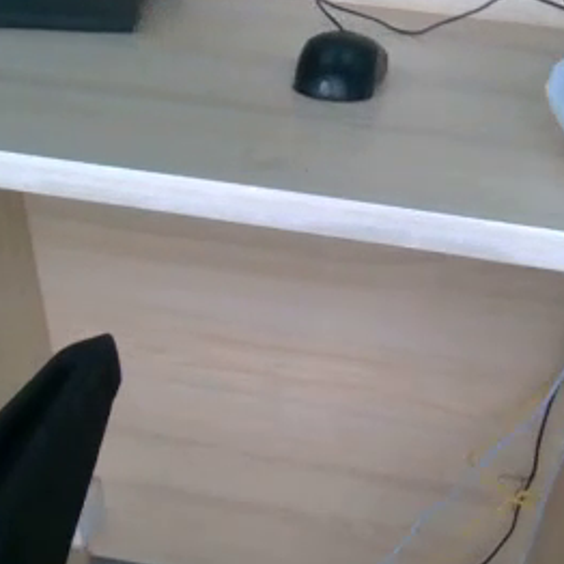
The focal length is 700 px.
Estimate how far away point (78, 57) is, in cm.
45.7
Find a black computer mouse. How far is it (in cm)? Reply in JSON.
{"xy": [339, 72], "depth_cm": 41.6}
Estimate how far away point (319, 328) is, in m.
0.885
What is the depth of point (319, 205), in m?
0.311
